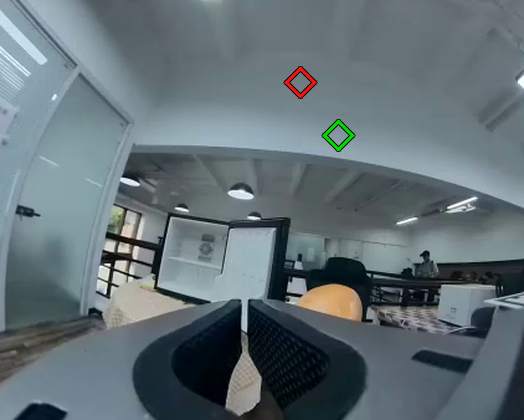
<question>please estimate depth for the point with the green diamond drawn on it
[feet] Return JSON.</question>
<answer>{"value_ft": 6.3}</answer>
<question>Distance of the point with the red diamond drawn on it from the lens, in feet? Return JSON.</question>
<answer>{"value_ft": 6.8}</answer>
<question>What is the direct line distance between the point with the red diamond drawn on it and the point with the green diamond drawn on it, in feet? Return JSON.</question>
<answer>{"value_ft": 2.9}</answer>
